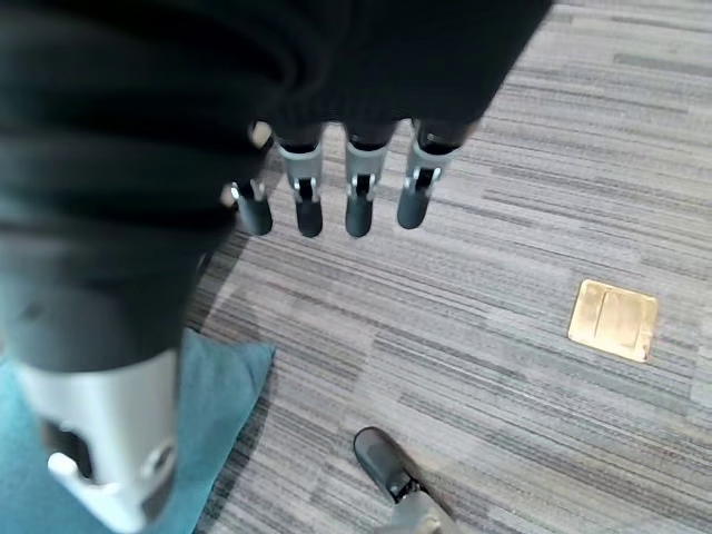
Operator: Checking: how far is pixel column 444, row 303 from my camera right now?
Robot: 61.4cm
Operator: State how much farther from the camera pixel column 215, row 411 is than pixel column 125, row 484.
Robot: 43.0cm
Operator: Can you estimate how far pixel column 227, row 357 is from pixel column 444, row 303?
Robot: 37.2cm
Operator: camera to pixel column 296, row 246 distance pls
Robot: 71.8cm
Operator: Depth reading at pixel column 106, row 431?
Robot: 6.9cm
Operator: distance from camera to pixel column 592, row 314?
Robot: 56.4cm
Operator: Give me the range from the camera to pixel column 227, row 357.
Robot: 54.0cm
